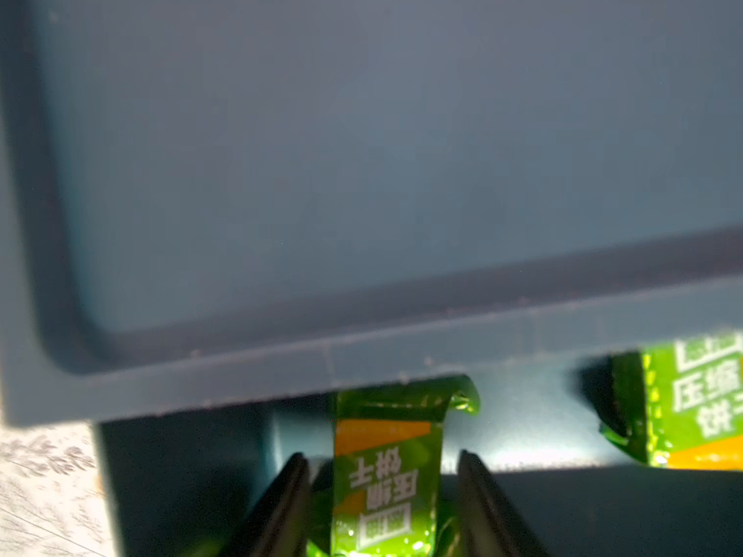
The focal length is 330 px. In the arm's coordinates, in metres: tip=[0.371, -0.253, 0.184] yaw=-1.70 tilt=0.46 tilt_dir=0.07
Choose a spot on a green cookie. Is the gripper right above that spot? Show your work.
Green cookie: pixel (386, 486)
Spot straight below the gripper: (388, 464)
Error right in the image ≈ 0.001 m
Error up in the image ≈ 0.002 m
Image right, in the arm's axes = (cos(yaw), sin(yaw)) = (cos(-1.70), sin(-1.70)) = (-0.129, -0.992)
Image up, in the arm's axes = (-sin(yaw), cos(yaw)) = (0.992, -0.129)
Move = error right × image right + error up × image up = 0.001 × (-0.129, -0.992) + 0.002 × (0.992, -0.129) = (0.002, -0.001) m
Target = tip + move = (0.371, -0.253) + (0.002, -0.001) = (0.373, -0.254) m
Length of the move = √(0.002² + (-0.001)²) = 0.002 m
Lined up (within 0.02 m)? 0.002 < 0.02, so yes
